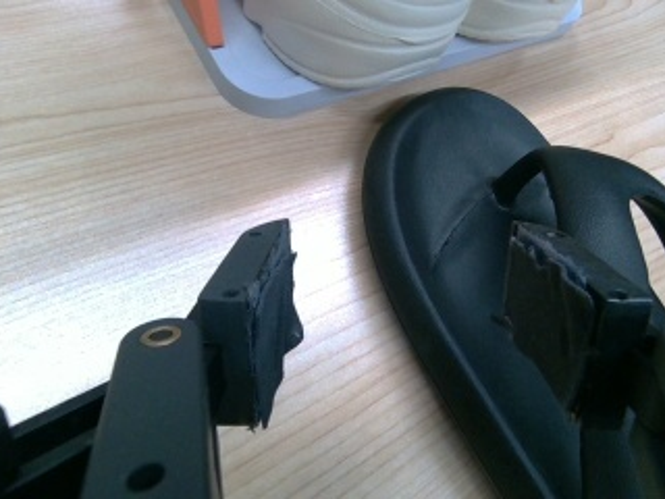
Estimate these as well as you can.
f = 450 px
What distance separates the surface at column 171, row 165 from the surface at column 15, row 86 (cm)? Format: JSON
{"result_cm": 6.1}

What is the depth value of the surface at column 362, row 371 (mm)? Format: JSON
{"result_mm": 165}

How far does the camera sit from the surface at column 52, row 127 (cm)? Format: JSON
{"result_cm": 16.8}

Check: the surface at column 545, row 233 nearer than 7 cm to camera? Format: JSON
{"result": false}

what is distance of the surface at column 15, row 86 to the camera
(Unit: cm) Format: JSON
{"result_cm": 17.0}

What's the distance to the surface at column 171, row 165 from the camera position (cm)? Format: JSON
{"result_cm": 17.5}

